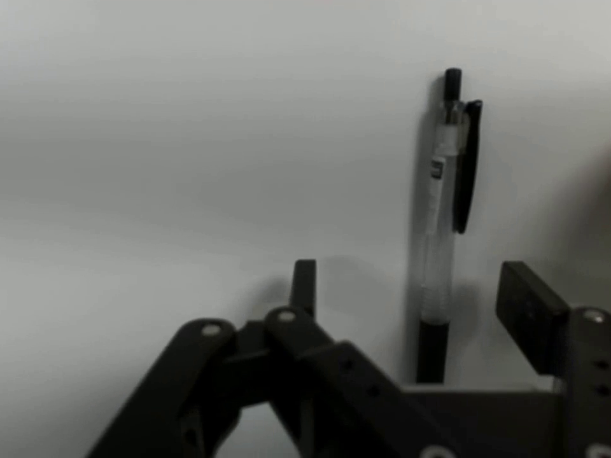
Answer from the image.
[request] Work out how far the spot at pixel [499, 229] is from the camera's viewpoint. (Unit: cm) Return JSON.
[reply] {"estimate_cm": 17.2}
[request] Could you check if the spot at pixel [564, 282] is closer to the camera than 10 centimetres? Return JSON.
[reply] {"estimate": false}
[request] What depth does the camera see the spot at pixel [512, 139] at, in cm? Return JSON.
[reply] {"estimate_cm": 16.2}
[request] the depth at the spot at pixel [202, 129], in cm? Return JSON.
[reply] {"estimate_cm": 16.2}
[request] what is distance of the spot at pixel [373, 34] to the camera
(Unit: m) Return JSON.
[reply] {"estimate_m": 0.152}
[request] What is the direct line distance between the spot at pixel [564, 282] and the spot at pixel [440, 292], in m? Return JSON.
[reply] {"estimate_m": 0.050}
